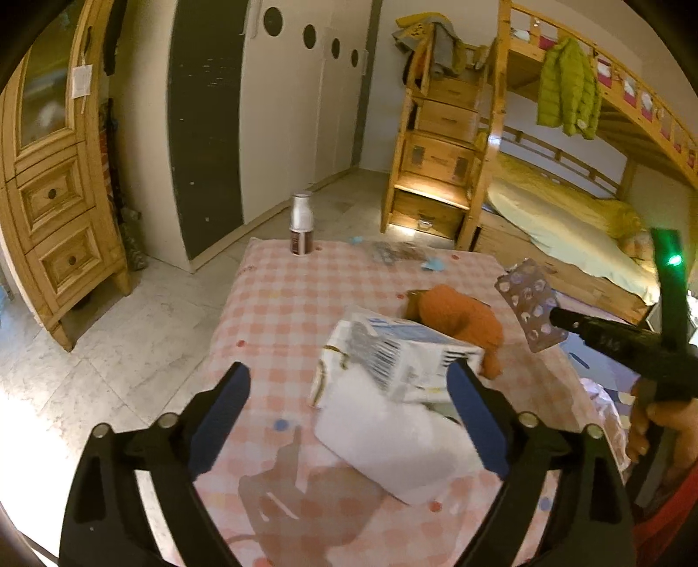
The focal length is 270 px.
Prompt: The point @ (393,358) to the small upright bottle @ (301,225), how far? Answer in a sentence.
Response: The straight-line distance between the point @ (393,358) and the small upright bottle @ (301,225) is 27 centimetres.

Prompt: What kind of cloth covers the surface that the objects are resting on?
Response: They are resting on a pink and white checked cloth.

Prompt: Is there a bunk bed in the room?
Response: Yes, there is.

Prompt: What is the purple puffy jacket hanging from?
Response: The puffy jacket is yellow-green, not purple, and it hangs from the rail of the upper bunk.

